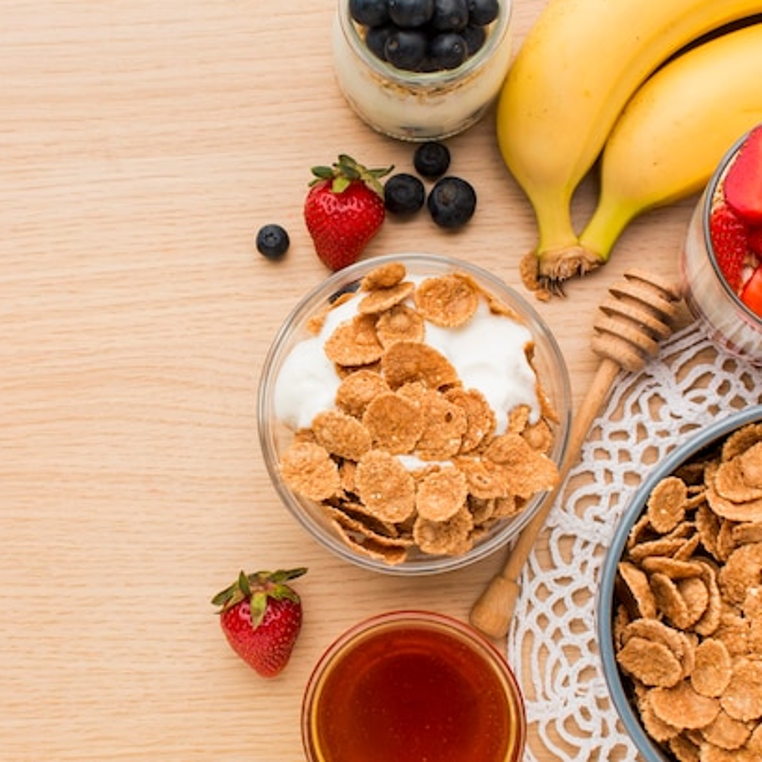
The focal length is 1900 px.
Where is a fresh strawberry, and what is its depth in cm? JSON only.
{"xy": [344, 210], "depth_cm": 72.0}
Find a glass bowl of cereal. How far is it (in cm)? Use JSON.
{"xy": [411, 411], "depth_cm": 68.4}
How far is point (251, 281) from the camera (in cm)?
75.0
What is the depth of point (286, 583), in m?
0.739
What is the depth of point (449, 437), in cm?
68.2
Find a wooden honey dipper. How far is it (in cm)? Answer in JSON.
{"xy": [617, 352], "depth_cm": 71.6}
